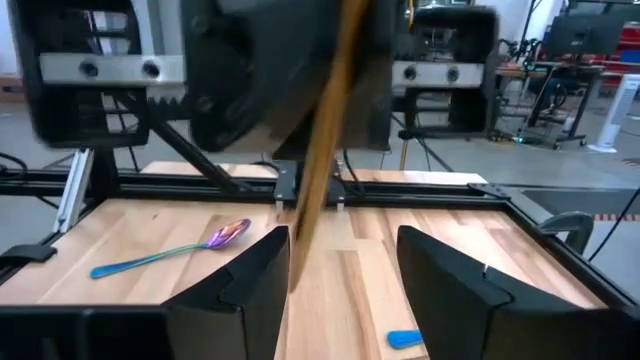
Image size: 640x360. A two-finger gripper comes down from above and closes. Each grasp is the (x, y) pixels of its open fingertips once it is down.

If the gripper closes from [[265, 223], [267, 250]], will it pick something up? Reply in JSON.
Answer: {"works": false, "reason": "misses"}

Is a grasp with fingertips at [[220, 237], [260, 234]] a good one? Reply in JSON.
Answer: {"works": false, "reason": "finger_hits_object"}

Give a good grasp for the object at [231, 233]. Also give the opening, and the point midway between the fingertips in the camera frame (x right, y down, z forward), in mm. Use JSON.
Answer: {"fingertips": [[216, 227], [237, 247]], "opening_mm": 67, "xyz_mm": [-135, 82, 480]}

